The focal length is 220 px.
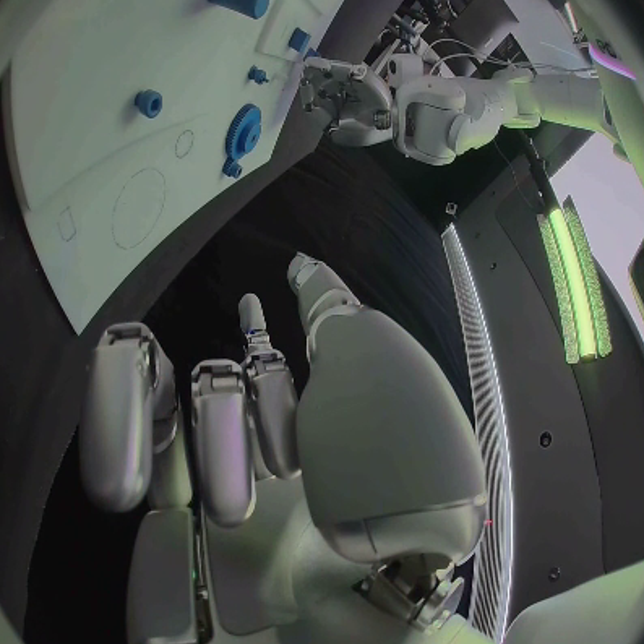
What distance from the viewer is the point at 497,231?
158.6 centimetres

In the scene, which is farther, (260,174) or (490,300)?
(490,300)

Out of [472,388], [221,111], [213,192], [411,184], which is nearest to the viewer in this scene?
[221,111]

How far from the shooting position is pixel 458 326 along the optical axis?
1587mm

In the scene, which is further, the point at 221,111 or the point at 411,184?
the point at 411,184

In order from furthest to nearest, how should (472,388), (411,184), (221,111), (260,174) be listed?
1. (411,184)
2. (472,388)
3. (260,174)
4. (221,111)

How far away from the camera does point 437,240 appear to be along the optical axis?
218.8 centimetres

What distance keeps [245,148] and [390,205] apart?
1805mm

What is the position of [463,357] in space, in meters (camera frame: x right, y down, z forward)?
(1.041, 0.193, 1.412)

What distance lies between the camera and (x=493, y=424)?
3.332 feet

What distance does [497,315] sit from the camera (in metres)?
1.312

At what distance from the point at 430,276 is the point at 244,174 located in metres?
1.655

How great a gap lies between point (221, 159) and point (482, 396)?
5.204ft

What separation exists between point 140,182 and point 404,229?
188.6 cm

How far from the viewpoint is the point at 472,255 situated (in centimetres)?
177.9

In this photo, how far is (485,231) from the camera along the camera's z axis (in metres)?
1.727

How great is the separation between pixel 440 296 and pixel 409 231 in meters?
0.528

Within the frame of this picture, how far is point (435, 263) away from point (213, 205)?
1965 millimetres

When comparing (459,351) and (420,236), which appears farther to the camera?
(420,236)

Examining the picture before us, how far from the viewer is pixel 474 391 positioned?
123.2cm

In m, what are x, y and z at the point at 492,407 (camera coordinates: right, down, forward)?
(1.061, 0.402, 1.073)

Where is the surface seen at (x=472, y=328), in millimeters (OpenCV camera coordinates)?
(1171, 21, 1470)

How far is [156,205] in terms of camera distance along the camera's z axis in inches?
6.37
